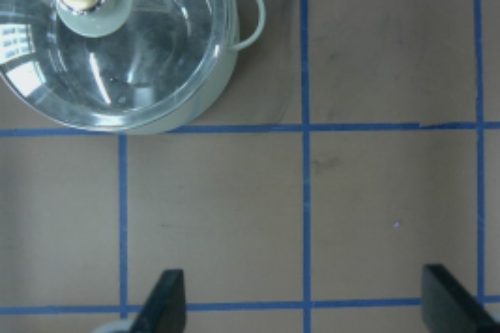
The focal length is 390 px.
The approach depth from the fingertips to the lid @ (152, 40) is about 29.3 centimetres.
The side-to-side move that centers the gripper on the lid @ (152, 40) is 14.7 centimetres to the left.
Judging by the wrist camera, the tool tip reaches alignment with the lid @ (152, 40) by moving up.
